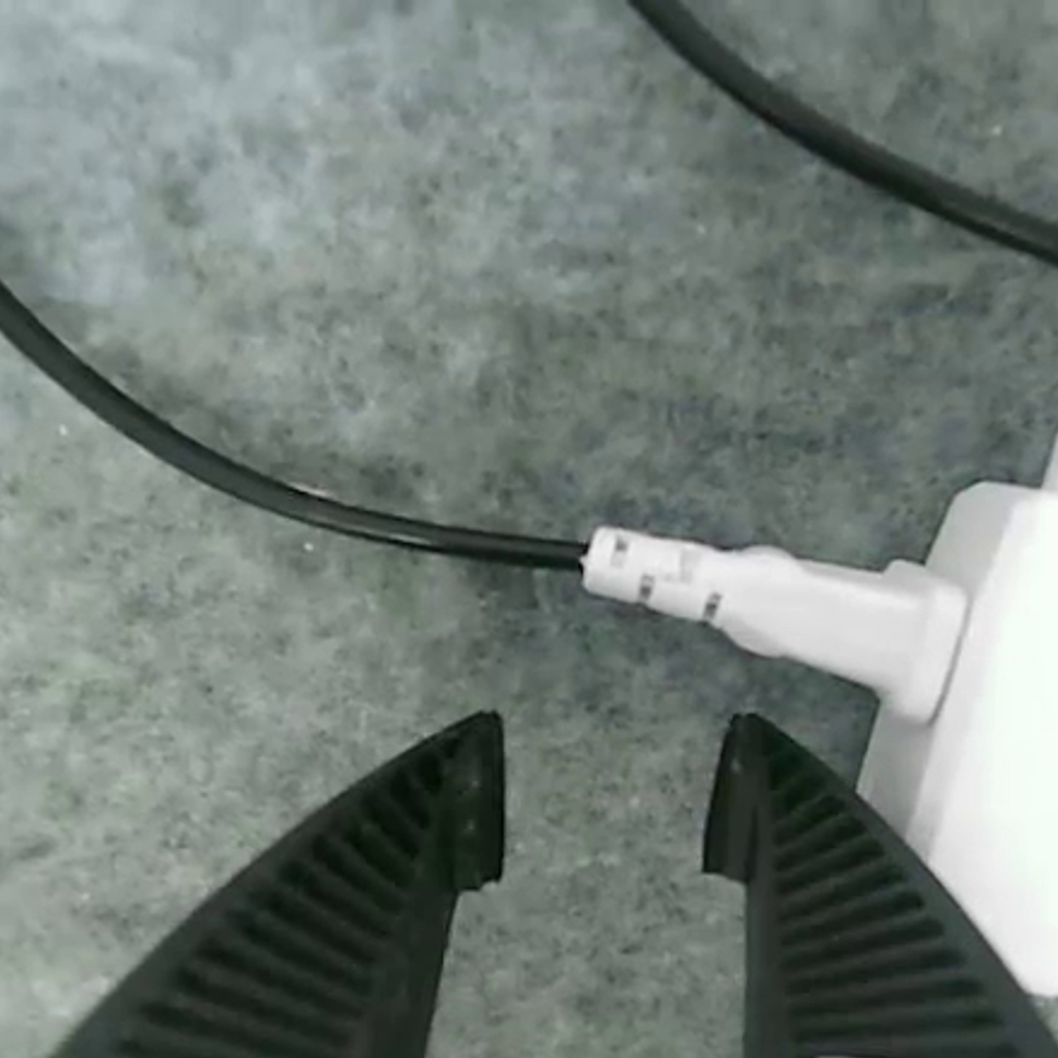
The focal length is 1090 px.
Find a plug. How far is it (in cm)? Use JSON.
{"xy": [796, 598], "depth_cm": 11.6}
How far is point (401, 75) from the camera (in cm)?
11.9
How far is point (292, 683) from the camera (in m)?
0.135
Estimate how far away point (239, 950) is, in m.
0.090
